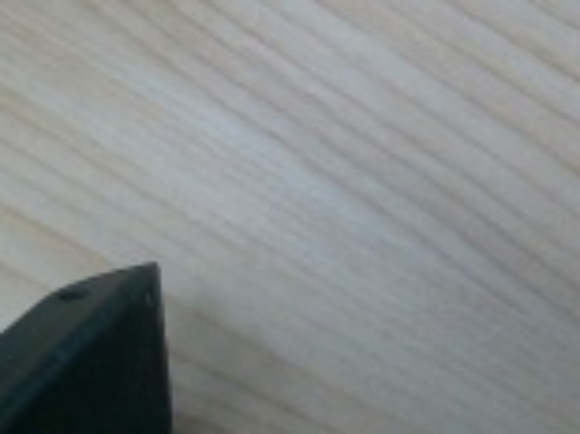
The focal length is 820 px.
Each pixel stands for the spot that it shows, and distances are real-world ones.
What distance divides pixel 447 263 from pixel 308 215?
0.071ft

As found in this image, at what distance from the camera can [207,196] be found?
0.125 meters

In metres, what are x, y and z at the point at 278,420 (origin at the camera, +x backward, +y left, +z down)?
(-0.105, 0.001, 0.026)

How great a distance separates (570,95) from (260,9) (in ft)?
0.179

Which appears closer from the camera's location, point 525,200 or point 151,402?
point 151,402

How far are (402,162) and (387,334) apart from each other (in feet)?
0.093

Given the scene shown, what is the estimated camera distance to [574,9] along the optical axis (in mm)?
135

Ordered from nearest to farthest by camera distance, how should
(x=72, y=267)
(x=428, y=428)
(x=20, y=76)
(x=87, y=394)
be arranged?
(x=87, y=394) → (x=428, y=428) → (x=72, y=267) → (x=20, y=76)

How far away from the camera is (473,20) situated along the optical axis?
0.447ft

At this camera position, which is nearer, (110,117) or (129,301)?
(129,301)

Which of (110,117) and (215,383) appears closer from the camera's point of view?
(215,383)

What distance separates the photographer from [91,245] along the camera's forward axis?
0.123 metres

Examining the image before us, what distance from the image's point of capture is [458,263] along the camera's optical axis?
0.113m

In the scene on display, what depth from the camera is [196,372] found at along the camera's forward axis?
110 mm

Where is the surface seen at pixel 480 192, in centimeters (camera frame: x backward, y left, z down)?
(-11.8, -2.8, -0.4)

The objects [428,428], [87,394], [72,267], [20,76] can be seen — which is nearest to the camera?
[87,394]

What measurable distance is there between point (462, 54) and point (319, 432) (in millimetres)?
66

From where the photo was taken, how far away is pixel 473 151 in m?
0.122

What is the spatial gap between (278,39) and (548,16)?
45 mm

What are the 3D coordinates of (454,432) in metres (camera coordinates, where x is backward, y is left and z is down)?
(-0.100, -0.021, 0.027)

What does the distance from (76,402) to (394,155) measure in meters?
0.066

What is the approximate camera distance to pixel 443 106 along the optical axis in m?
0.128

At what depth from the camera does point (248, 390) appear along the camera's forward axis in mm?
108
